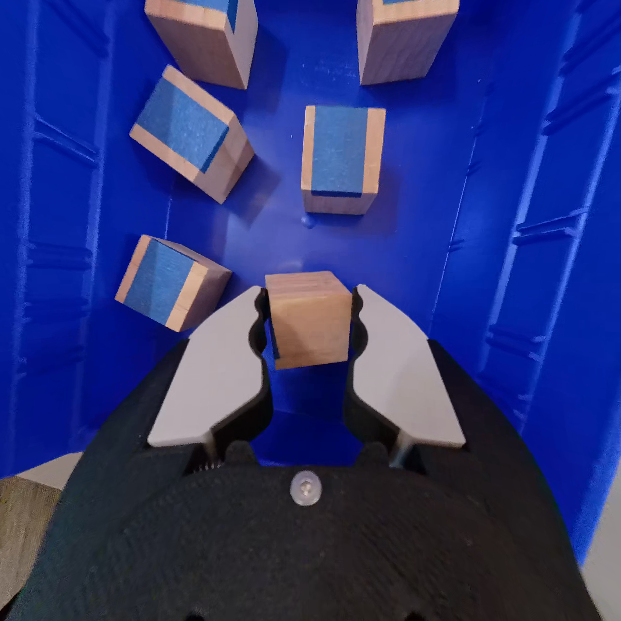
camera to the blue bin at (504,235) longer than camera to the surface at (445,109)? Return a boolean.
False

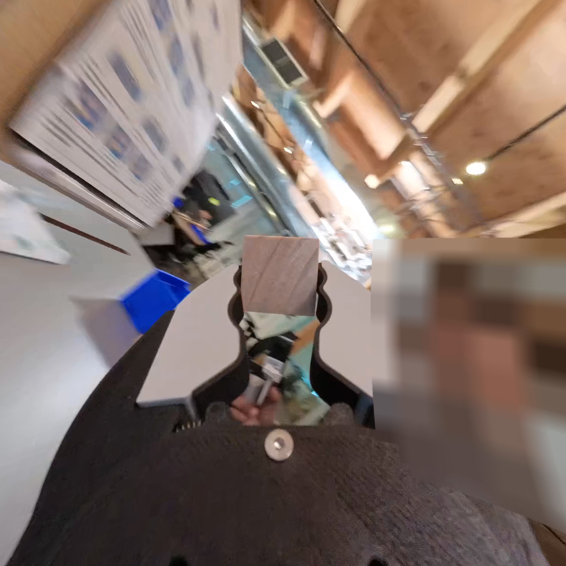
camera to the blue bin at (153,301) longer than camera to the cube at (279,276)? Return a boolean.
True

